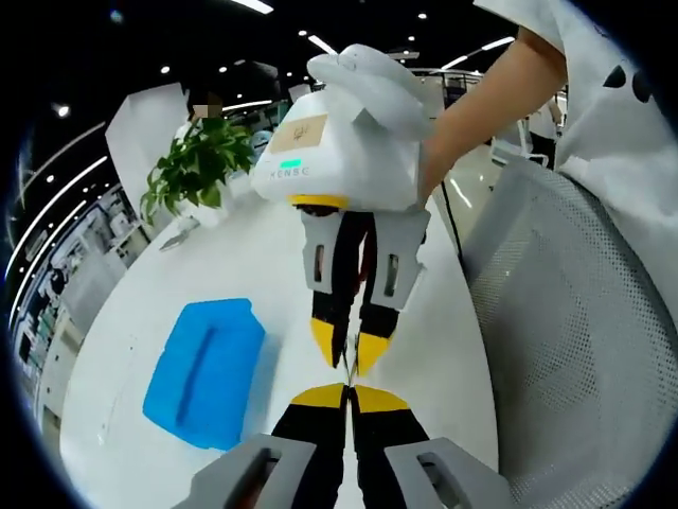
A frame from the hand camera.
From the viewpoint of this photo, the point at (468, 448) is 12.4 centimeters away.
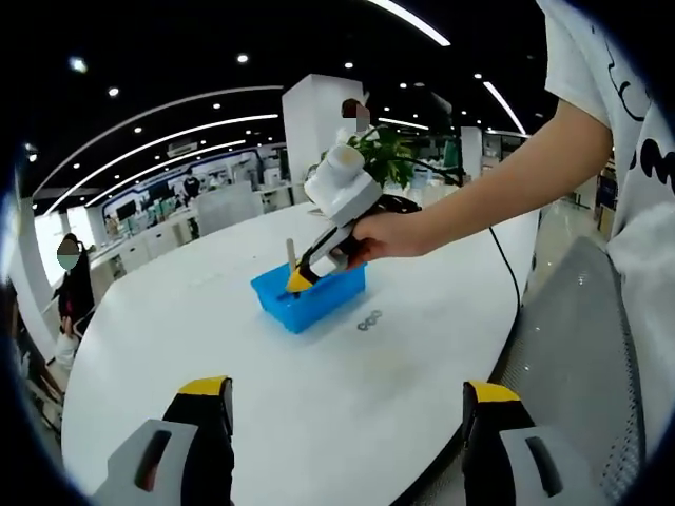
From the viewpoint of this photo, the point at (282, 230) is 78.1 centimeters away.
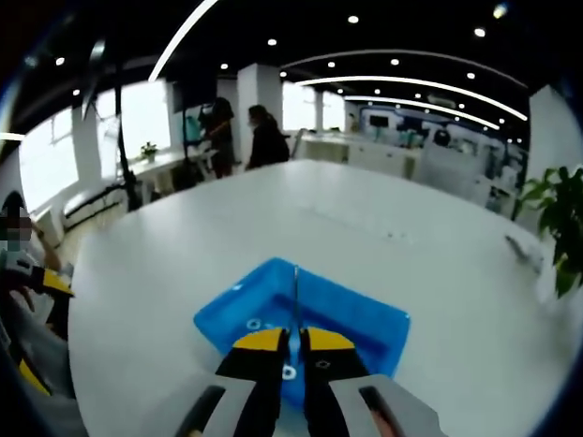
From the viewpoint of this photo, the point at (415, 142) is 408.6 centimeters away.
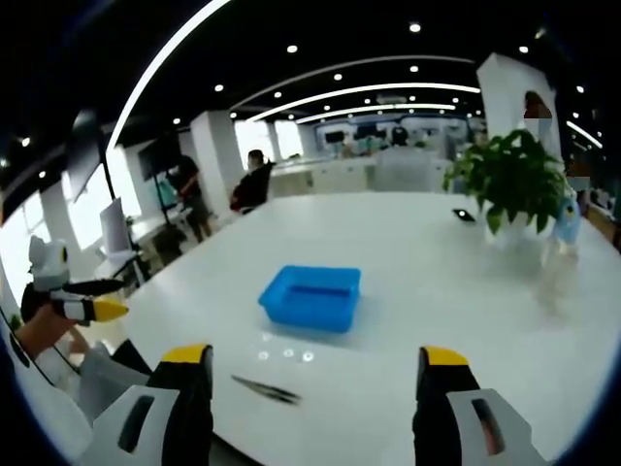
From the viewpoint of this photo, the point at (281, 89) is 355.0 centimeters away.
